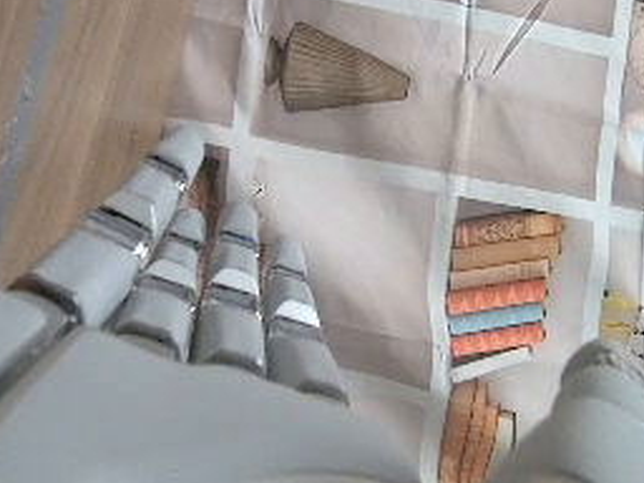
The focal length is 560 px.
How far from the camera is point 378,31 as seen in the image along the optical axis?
1.719 feet

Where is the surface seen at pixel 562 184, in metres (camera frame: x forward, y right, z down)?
(0.545, 0.231, -0.051)

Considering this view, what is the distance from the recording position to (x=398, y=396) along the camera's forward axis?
52.5 cm

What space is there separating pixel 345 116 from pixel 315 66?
0.169 ft

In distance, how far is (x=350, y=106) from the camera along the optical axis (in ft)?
1.717

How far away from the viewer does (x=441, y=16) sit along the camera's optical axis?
20.87 inches

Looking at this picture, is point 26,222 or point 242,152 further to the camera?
point 242,152

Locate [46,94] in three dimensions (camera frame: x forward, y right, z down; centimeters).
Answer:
(24.9, -12.5, -6.2)

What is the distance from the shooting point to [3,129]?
21.9cm

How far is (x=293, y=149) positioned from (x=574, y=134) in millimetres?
274

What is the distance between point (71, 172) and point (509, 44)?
1.374ft

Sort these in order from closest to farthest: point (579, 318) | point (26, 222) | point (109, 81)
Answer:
point (26, 222)
point (109, 81)
point (579, 318)

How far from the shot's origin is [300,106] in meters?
0.520

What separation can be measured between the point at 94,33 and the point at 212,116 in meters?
0.219

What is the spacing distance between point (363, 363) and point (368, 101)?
0.740ft

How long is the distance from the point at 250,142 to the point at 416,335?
0.737 ft

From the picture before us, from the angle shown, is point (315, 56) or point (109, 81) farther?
point (315, 56)

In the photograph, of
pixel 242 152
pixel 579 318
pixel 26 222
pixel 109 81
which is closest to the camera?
pixel 26 222

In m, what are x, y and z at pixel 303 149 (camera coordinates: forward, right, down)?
(0.520, -0.019, -0.080)

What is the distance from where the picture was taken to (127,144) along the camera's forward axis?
399 mm

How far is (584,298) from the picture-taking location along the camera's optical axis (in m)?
0.549

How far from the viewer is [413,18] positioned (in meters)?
0.527
